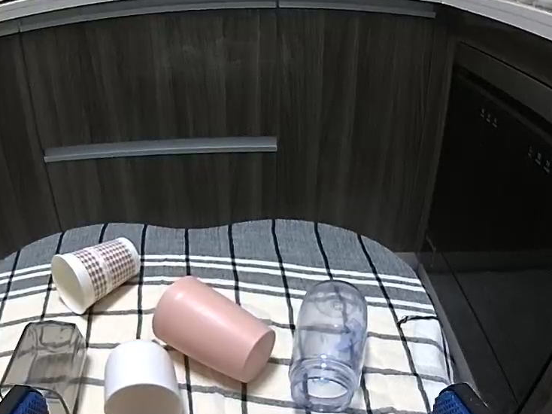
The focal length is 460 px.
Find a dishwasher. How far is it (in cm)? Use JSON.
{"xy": [535, 191], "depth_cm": 64.9}
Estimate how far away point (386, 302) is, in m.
0.53
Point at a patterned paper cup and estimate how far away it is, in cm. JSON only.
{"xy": [95, 270], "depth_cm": 51.2}
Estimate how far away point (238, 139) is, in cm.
108.3
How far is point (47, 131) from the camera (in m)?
1.06
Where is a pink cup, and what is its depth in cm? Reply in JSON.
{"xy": [215, 328], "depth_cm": 42.9}
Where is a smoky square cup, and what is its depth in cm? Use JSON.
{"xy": [47, 362], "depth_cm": 43.6}
